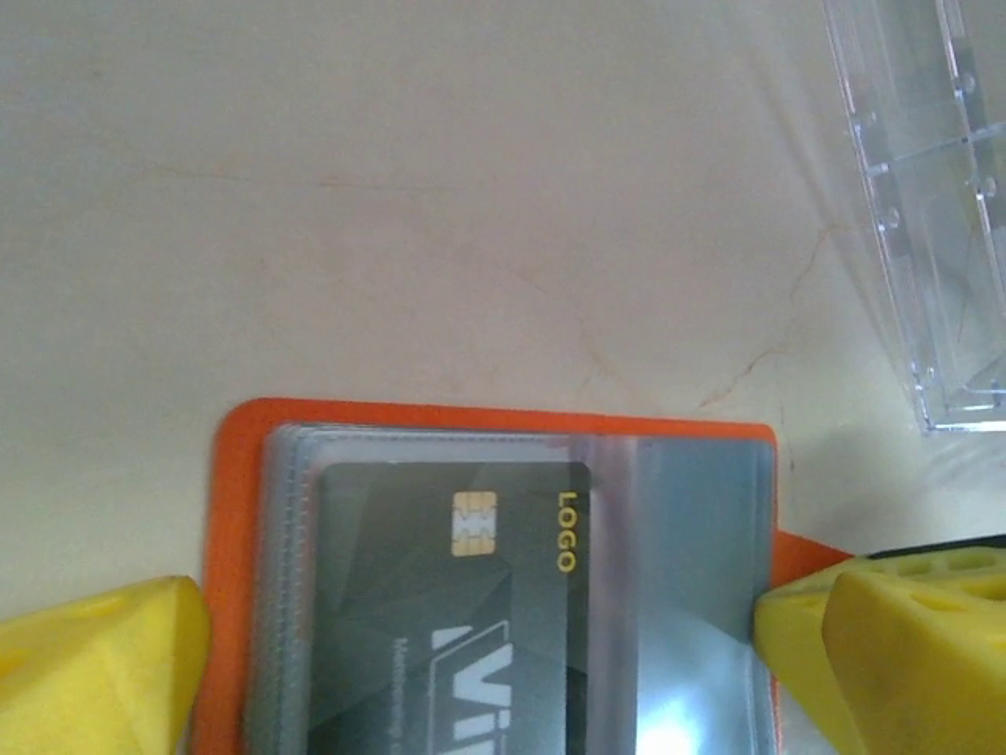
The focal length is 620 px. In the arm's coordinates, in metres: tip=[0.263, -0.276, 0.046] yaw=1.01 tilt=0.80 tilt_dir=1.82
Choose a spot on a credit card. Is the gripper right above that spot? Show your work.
Credit card: at (451, 590)
Where the gripper would land: (457, 585)
Error right in the picture ~ -0.002 m
Error up in the picture ~ -0.001 m
Picture right, in the arm's axes = (cos(yaw), sin(yaw)) = (cos(1.01), sin(1.01)) = (0.532, 0.847)
Picture up, in the arm's axes = (-sin(yaw), cos(yaw)) = (-0.847, 0.532)
Move = error right * picture right + error up * picture up = -0.002 * (0.532, 0.847) + (-0.001) * (-0.847, 0.532) = (0.000, -0.002) m
New position = tip + move = (0.263, -0.276) + (0.000, -0.002) = (0.263, -0.278) m
Distance to move = sqrt(0.000**2 + (-0.002)**2) = 0.002 m
Lined up (within 0.02 m)? 0.002 < 0.02, so yes
